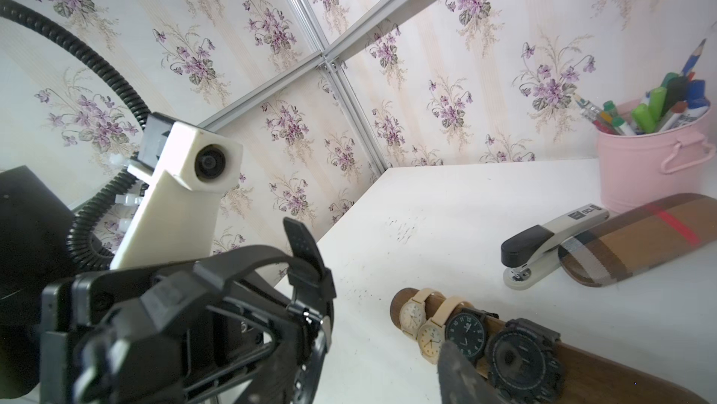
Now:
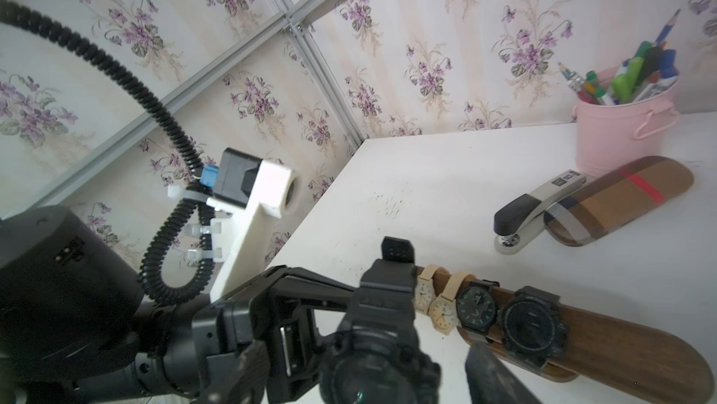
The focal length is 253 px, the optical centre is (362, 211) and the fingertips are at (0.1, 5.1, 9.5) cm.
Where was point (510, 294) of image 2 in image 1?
[501, 325]
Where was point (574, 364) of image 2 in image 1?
out of view
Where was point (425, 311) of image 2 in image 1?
[414, 336]
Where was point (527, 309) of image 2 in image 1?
[518, 342]
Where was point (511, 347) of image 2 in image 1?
[496, 384]
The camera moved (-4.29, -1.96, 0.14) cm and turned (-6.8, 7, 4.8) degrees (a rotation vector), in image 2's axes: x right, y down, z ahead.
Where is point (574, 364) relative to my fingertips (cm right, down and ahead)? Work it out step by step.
In image 1: out of view, so can't triangulate
Estimated depth ≈ 21.0 cm
Right of the camera ≈ 17.6 cm
Down from the camera ≈ 11.9 cm
Offset = (right, down, depth) - fingertips = (17.6, 11.9, 21.0) - (0.1, 5.1, 9.5) = (17.5, 6.8, 11.5) cm
Would the fingertips close on that exact spot? no
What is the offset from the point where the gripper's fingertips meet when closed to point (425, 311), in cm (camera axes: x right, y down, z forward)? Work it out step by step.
In image 1: (414, 336)
Lens distortion: small
Corrected for the turn = (414, 336) rotated by (6.8, -7, -4.8) degrees = (389, 295)
Shift in x = 389 - 425 = -36 px
Pixels from centre = 389 - 362 = 27 px
Depth = (focal length * move right - pixels from centre * move ahead) / shift = (253 * (-4.29) - 27 * 0.14) / (-36) = (-1085.37 - 3.78) / (-36) = -1089.15 / (-36) = 30.3 cm
Right of the camera ≈ 7.5 cm
Down from the camera ≈ 11.2 cm
Offset = (right, down, depth) - fingertips = (7.5, 11.2, 30.3) - (0.1, 5.1, 9.5) = (7.4, 6.1, 20.8) cm
Would the fingertips close on that exact spot? no
